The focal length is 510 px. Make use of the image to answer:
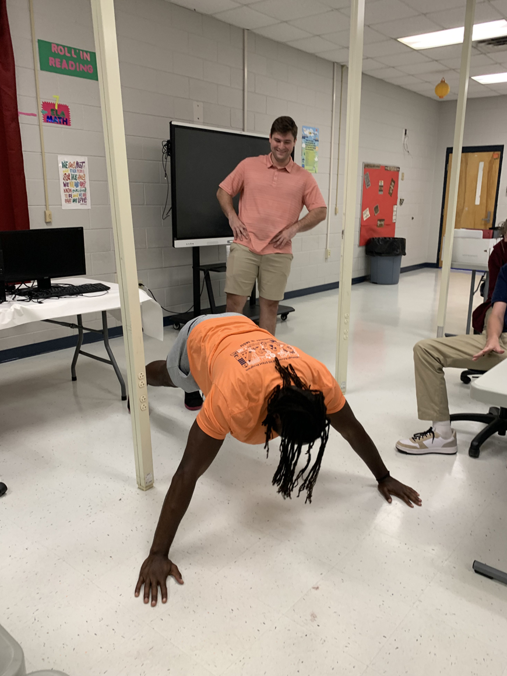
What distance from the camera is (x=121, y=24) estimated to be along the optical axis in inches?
158

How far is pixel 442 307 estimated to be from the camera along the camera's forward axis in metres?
4.24

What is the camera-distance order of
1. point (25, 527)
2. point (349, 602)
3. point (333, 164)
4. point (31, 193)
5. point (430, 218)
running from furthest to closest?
point (430, 218), point (333, 164), point (31, 193), point (25, 527), point (349, 602)

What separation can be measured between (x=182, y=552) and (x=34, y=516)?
2.09ft

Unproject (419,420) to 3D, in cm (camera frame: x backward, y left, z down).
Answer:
(-288, -93, 46)

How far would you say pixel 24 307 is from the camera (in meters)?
2.46

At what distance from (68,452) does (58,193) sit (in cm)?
221

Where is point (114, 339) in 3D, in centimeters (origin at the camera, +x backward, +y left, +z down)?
(-443, 120, 1)

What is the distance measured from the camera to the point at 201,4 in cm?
438

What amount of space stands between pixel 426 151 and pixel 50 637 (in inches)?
355

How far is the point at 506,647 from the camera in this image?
1.41 meters

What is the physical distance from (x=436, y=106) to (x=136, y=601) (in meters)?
9.22

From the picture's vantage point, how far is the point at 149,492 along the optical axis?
84.7 inches

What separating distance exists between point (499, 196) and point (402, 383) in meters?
6.33

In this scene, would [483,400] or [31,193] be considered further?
[31,193]

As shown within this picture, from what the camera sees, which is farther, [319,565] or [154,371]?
[154,371]

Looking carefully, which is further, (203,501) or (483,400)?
(203,501)

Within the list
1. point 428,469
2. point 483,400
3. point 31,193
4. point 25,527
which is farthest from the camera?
point 31,193

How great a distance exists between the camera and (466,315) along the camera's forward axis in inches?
215

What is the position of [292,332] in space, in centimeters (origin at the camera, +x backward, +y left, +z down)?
(-472, -36, -5)

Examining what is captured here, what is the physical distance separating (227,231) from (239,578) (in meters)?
3.62

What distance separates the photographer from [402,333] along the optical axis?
470 centimetres

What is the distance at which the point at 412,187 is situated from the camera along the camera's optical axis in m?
8.50
